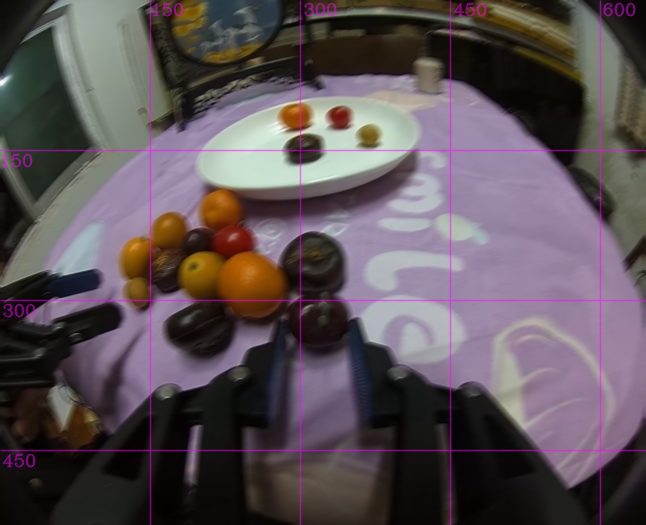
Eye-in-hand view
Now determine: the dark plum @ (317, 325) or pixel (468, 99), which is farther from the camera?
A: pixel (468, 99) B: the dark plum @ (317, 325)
A

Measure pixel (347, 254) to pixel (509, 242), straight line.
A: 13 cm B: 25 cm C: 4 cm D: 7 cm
A

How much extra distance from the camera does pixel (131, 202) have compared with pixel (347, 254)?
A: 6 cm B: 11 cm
B

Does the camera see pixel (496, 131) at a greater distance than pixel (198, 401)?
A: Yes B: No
A

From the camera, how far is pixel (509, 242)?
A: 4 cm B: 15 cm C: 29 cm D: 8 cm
B

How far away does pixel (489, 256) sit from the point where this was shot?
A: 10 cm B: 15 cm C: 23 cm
B

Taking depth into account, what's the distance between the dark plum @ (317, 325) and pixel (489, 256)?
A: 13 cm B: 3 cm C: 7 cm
A

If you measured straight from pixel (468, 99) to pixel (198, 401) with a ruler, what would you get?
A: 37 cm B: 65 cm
B

